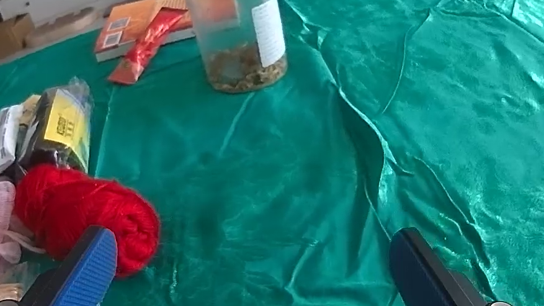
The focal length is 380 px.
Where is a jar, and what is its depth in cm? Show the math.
Location: (236, 20)
Edges: (194, 32), (279, 12)
Apparent size = √((279 − 194)² + (32 − 12)²) = 87 px
Actual size ≈ 7.9 cm
Depth = focal length × actual size ÷ apparent size = 380 × 7.9 ÷ 87 = 34.5 cm
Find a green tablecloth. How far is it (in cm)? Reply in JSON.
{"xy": [379, 119], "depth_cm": 28.8}
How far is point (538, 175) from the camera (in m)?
0.204
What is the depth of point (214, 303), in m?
0.194
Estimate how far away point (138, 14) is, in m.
0.551
